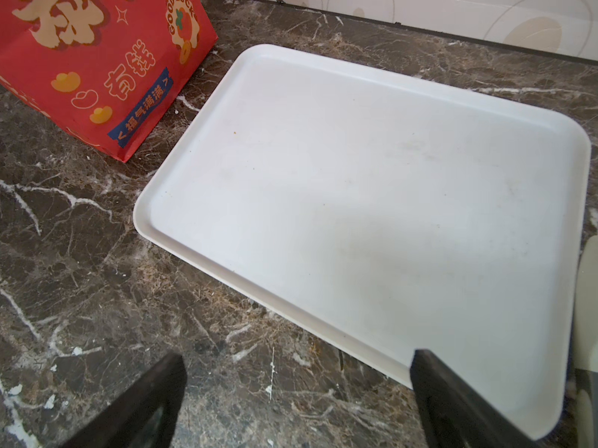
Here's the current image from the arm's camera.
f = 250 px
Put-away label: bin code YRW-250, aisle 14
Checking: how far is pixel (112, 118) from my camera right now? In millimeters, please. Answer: 263 mm
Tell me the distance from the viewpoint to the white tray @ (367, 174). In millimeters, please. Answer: 251 mm
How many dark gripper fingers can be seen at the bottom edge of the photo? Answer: Two
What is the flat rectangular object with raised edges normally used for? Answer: Holding or carrying things
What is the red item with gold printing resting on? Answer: A dark marbled surface
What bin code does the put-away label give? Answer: The bin code on the label is YRW-250.
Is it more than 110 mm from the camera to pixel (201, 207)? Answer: yes
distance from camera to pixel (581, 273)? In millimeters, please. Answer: 189 mm
